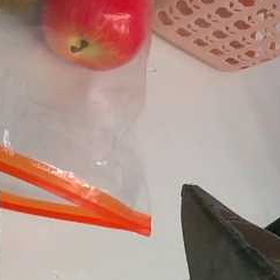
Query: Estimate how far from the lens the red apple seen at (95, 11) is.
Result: Approximately 28.4 cm
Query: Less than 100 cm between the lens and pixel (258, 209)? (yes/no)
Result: Yes
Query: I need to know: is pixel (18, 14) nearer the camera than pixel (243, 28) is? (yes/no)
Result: Yes
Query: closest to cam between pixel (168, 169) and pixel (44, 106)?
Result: Pixel (44, 106)
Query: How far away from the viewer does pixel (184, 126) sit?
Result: Approximately 41.4 cm
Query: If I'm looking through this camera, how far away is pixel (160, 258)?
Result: Approximately 35.4 cm
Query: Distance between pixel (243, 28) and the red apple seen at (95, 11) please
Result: Approximately 15.2 cm
